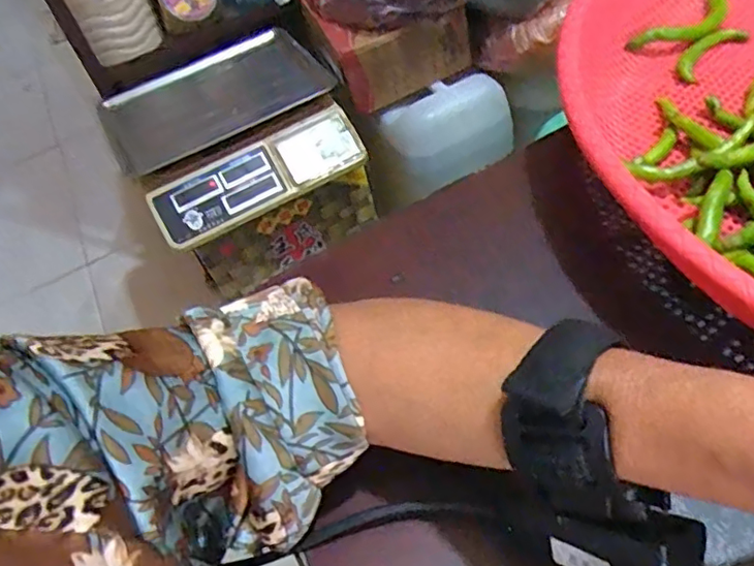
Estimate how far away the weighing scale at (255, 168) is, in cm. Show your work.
Endpoints: (131, 175), (334, 76)
Physical span ~ 36.1 cm
Span in the image = sqrt((334 - 131)**2 + (175 - 76)**2) = 226 px
Focal length ~ 620 px
Distance from the camera = focal length * physical span / span in the image = 620 * 36.1 / 226 = 99.0 cm
